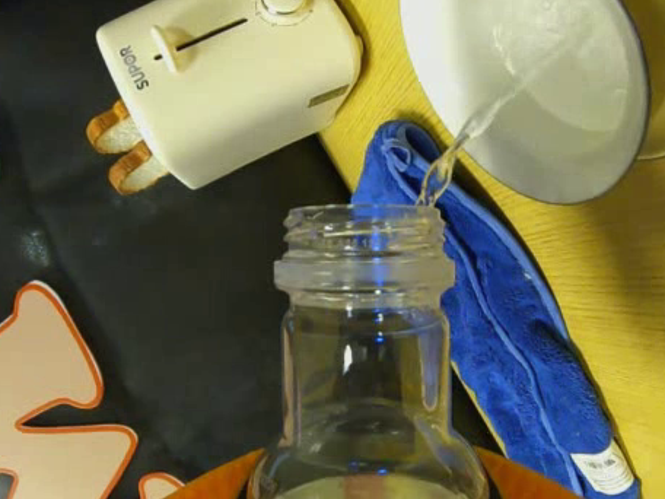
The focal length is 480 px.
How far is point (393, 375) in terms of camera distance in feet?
0.31

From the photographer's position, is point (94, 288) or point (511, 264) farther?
point (94, 288)

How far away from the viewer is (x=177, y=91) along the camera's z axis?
239mm

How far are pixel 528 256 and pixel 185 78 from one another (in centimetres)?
21.9

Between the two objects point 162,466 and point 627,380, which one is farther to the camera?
point 162,466

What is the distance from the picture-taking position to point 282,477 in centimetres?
9.7

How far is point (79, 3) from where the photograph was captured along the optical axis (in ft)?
1.27

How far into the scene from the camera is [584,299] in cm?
20.6

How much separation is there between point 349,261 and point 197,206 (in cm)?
37.8

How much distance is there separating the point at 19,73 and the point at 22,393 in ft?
1.23

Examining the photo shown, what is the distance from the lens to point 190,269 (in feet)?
1.42

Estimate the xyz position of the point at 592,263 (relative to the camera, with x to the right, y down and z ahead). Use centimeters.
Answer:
(11.7, 0.6, 18.7)

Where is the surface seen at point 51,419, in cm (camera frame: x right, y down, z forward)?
(-28.7, 18.9, 38.0)

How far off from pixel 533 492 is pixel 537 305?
0.15 metres

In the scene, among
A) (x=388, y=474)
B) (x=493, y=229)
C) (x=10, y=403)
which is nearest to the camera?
(x=388, y=474)

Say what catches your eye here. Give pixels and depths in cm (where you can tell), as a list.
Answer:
- folded blue towel (518, 345): 24.9 cm
- white teacup (525, 62)
- clear glass water bottle (366, 418)

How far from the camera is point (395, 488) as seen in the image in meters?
0.09

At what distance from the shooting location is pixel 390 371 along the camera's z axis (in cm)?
9.4
